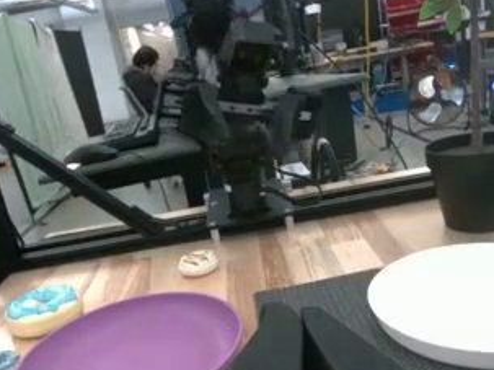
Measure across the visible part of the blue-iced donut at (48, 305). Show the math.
Actual size ≈ 7.5 cm
Opposite edges: (7, 326), (77, 295)
Size in pixels = √((77 - 7)² + (326 - 295)²) = 77 px
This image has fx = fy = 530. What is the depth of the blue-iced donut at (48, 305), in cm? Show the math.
Depth = focal length · actual size / size in pixels = 530 · 7.5 / 77 = 51.6 cm
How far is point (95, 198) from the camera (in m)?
0.751
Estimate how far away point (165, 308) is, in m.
0.535
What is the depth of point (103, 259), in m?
0.757
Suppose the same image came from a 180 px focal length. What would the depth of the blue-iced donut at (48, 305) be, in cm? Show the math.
Depth = focal length · actual size / size in pixels = 180 · 7.5 / 77 = 17.5 cm
